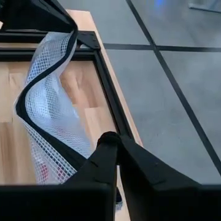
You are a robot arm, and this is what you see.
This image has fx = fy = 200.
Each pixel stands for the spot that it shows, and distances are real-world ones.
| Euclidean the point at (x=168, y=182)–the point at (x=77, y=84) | 38 centimeters |
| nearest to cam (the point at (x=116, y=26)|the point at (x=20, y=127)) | The point at (x=20, y=127) |
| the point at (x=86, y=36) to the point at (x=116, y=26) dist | 158 centimeters |
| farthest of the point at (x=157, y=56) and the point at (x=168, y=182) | The point at (x=157, y=56) |
